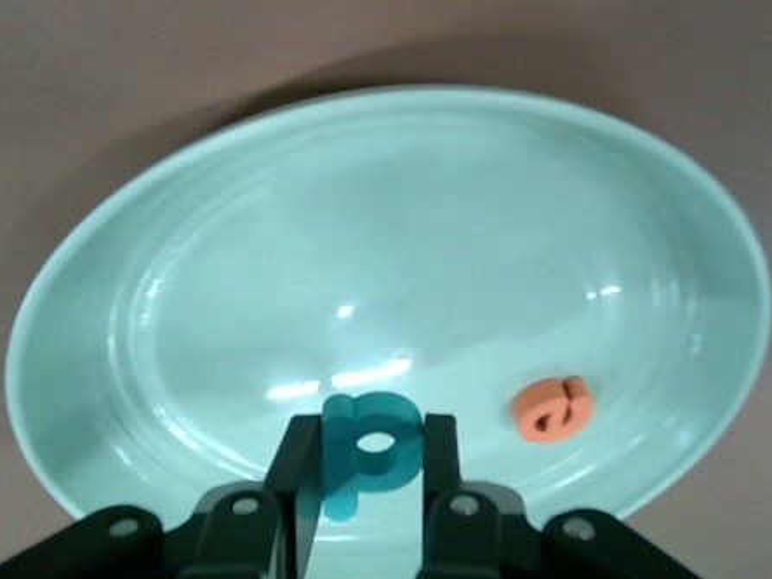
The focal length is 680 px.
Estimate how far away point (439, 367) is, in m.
0.204
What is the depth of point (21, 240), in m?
0.162
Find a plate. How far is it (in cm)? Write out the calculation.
Location: (447, 247)
Opposite edges: (21, 308), (770, 304)
Apparent span = √((770 - 21)² + (308 - 304)²) = 749 px
Physical span ≈ 17.8 cm
Distance from the camera = focal length · physical span / apparent span = 680 · 17.8 / 749 = 16.2 cm
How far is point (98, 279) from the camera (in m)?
0.155
